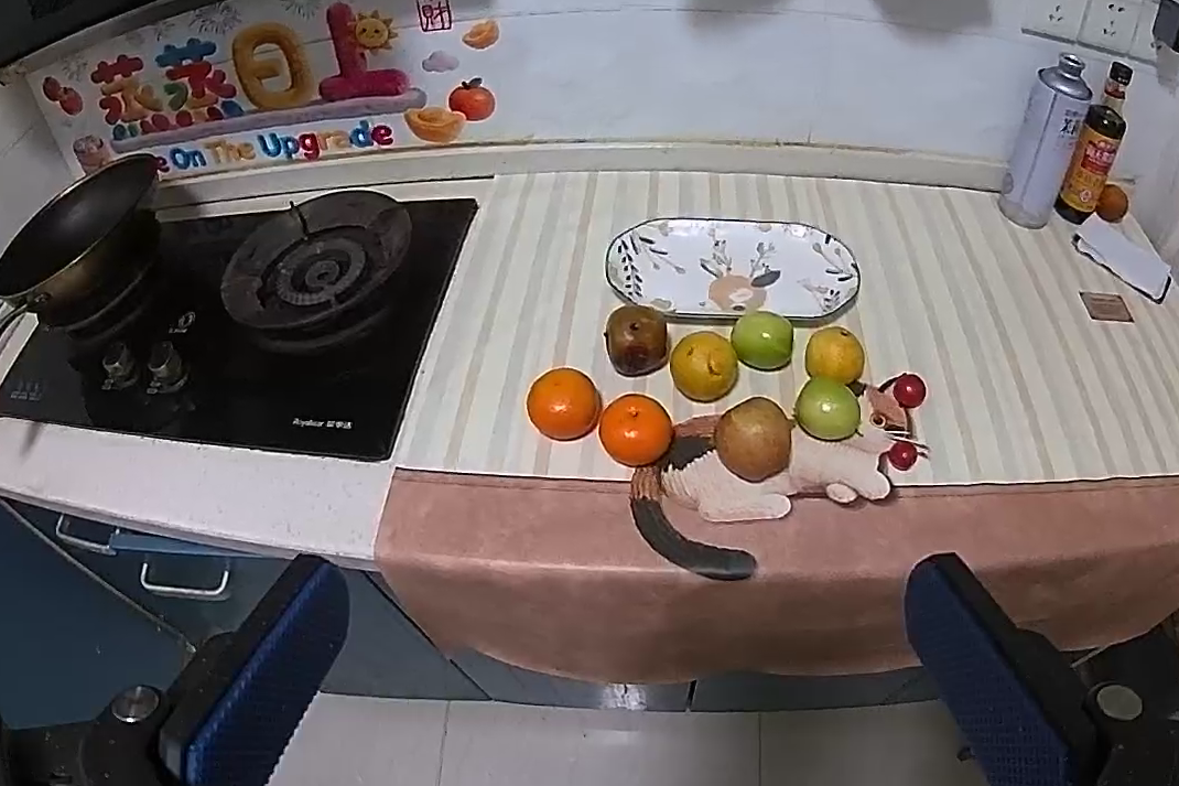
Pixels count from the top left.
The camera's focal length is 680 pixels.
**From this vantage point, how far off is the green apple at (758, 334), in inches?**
24.8 in

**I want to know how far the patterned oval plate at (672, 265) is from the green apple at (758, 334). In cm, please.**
16.8 cm

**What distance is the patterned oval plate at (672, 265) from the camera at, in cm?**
75.7 cm

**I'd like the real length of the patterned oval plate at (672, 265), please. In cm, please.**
28.2 cm

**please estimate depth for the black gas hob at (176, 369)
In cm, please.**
65.8 cm

